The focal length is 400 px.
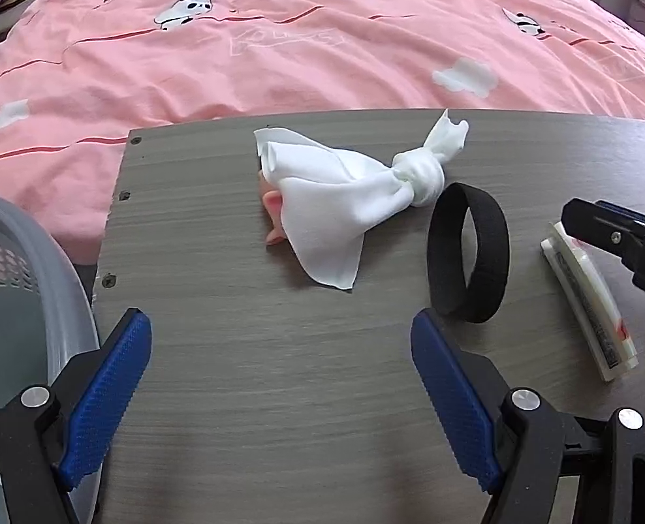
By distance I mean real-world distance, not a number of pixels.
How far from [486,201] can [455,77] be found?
311 mm

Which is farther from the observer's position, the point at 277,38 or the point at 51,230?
the point at 277,38

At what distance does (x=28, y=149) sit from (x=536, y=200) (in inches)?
18.07

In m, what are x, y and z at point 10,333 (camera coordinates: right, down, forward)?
(-0.258, 0.068, 0.260)

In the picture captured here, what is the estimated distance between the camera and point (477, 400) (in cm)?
8.2

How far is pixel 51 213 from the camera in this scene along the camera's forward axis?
1.026 ft

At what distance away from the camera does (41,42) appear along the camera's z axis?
1.568 feet

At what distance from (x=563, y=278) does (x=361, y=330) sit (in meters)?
0.120

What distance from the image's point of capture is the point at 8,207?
168mm

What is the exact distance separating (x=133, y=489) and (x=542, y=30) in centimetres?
75.2

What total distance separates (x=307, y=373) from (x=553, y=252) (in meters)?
0.152

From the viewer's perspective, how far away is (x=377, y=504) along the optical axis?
0.459 feet

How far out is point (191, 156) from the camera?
0.753 feet

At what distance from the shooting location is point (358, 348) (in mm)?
175

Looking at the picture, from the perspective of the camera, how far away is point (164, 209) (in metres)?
0.208

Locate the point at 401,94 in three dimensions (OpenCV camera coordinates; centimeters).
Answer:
(8.8, -17.5, 39.6)

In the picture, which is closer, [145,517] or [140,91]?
[145,517]

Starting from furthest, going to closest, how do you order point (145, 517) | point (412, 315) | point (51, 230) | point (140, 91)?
point (140, 91), point (51, 230), point (412, 315), point (145, 517)

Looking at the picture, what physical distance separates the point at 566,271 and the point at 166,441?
0.707 ft

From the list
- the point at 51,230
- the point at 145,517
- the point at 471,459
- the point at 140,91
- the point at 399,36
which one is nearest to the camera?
the point at 471,459

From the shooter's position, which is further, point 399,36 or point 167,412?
point 399,36

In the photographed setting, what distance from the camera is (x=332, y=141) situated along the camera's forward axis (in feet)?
0.794

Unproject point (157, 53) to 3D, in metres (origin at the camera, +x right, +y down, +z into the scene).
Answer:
(-0.205, -0.260, 0.426)
